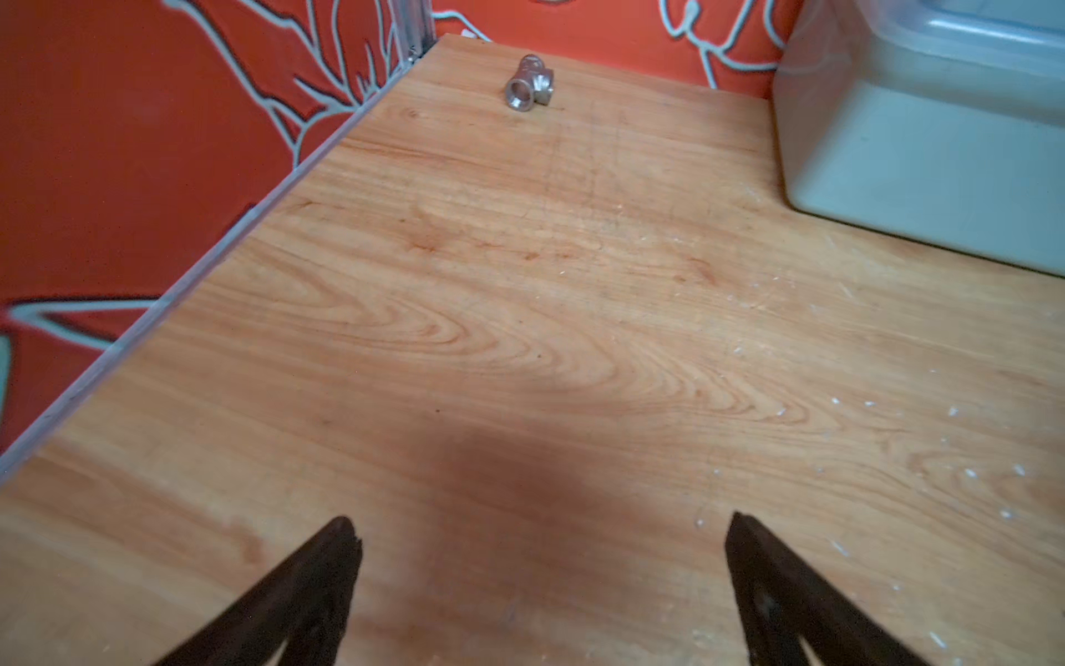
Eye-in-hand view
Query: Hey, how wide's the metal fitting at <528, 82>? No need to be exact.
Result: 4 centimeters
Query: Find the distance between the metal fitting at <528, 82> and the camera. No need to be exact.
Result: 32 centimeters
